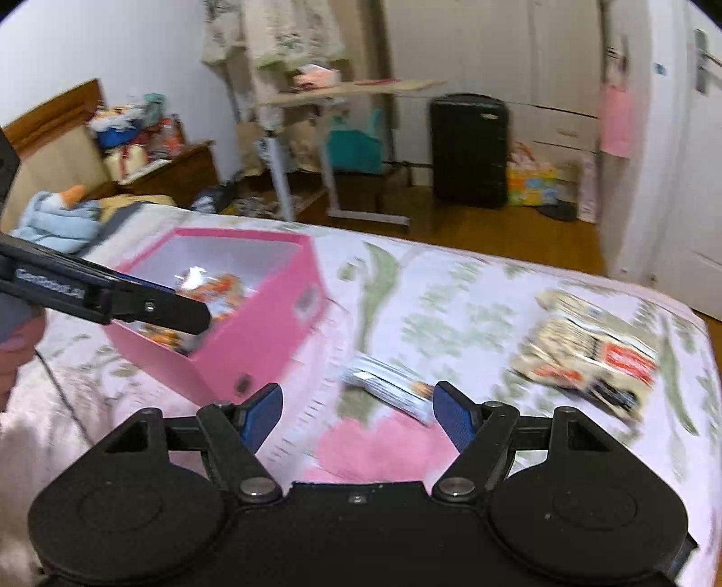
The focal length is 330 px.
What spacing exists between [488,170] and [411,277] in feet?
3.968

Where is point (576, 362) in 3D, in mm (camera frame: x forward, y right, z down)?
(265, 208, 46)

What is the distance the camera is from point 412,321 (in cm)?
40.6

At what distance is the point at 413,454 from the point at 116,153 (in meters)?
1.581

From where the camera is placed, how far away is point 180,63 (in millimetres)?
1279

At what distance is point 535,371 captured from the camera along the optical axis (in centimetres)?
30.0

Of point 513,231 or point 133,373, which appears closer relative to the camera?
point 133,373

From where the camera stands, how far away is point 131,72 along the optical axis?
1.061m

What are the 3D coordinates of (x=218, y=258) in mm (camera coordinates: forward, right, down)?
(502, -217, -87)

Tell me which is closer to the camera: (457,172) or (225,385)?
(225,385)

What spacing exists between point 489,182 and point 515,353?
4.381ft

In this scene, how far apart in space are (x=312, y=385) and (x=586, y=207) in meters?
1.635

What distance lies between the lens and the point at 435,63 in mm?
1260

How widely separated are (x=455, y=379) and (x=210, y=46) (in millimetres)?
2088

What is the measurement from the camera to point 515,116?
1.301 meters

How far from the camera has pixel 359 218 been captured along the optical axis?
1486mm

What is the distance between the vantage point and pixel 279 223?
0.694 metres

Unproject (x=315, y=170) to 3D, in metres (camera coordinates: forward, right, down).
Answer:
(1.613, -0.204, -0.736)

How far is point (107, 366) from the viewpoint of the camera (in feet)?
1.383

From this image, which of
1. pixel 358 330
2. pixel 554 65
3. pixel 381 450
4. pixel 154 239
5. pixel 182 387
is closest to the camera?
pixel 381 450

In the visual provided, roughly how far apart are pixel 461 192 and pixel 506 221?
0.848 ft

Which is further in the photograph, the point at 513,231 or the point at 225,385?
the point at 513,231

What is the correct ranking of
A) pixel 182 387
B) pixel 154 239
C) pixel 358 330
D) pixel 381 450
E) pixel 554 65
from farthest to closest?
pixel 554 65 > pixel 154 239 > pixel 358 330 > pixel 182 387 > pixel 381 450
